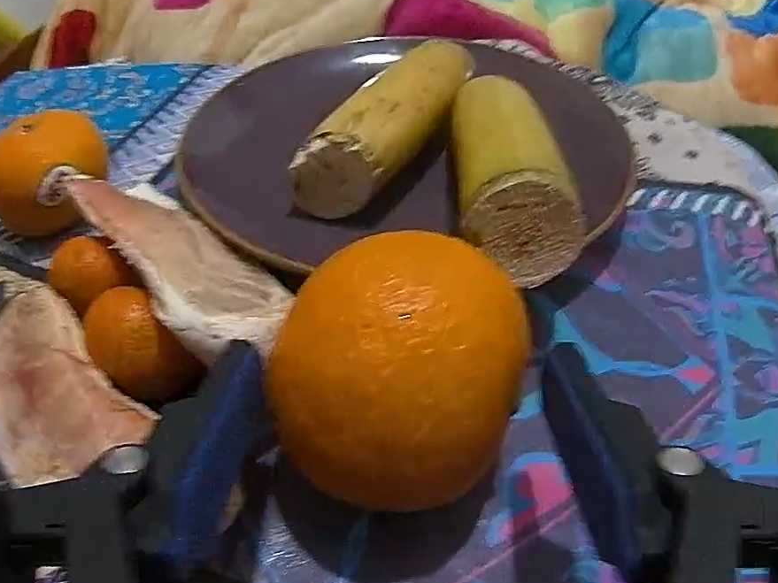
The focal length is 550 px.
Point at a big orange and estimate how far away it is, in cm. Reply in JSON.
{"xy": [399, 369], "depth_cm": 9.7}
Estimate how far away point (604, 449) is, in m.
0.079
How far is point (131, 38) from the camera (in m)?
0.571
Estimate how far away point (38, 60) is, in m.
0.633
